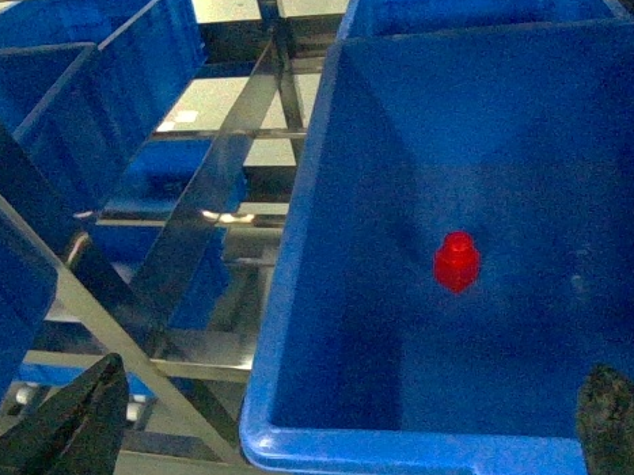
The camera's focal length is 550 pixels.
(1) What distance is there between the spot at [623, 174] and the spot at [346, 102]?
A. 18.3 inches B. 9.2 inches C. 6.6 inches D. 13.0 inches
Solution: D
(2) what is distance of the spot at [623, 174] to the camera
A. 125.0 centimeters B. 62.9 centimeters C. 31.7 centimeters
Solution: B
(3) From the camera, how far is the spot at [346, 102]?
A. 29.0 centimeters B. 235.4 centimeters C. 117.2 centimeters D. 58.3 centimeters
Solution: D
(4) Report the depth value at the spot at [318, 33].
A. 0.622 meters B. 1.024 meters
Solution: B
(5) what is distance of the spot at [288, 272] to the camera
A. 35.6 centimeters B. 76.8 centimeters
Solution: A
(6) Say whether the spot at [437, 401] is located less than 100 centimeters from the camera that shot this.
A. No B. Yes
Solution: B
